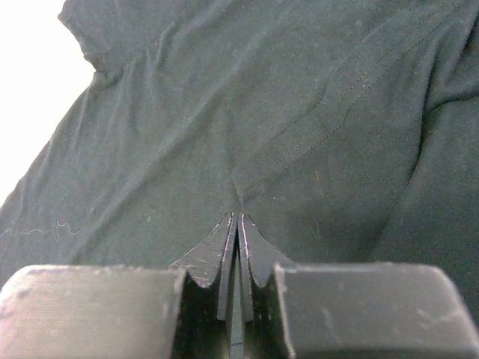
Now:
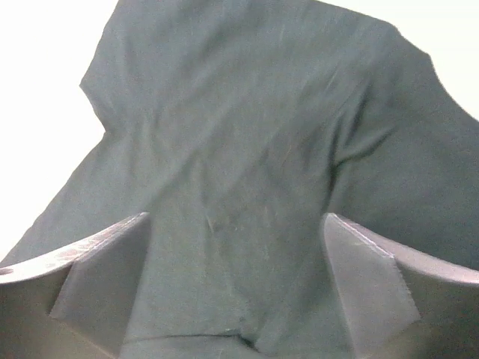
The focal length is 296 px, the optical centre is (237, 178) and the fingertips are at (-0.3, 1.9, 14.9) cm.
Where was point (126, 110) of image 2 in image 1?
[122, 45]
